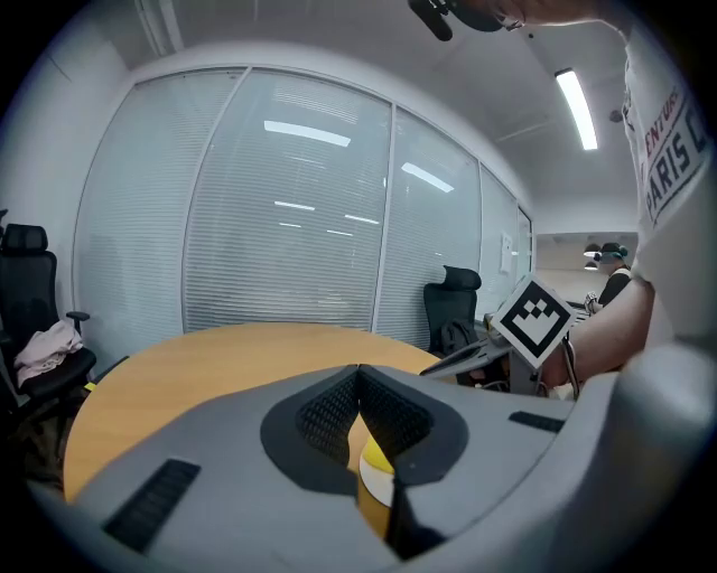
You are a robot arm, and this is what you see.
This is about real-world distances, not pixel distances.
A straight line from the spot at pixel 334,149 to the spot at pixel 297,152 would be 22 cm long.
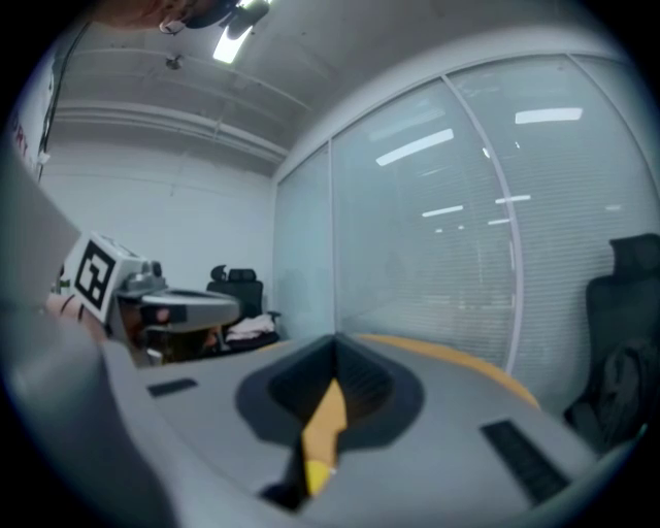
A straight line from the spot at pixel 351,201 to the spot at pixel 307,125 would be 148 cm long.
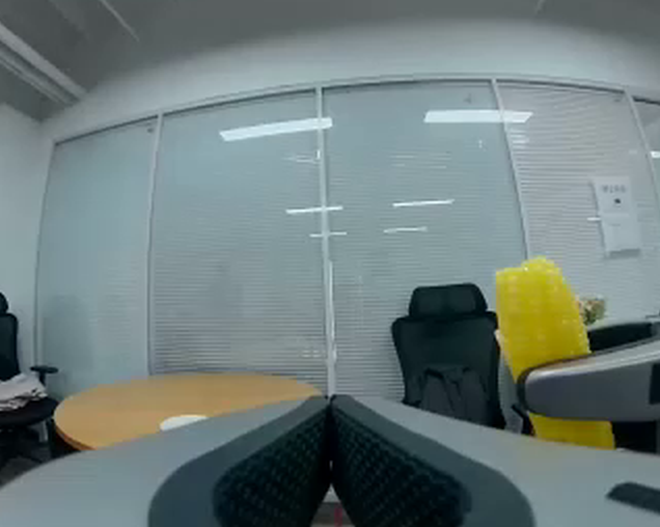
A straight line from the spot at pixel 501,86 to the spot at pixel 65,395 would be 355 cm long.
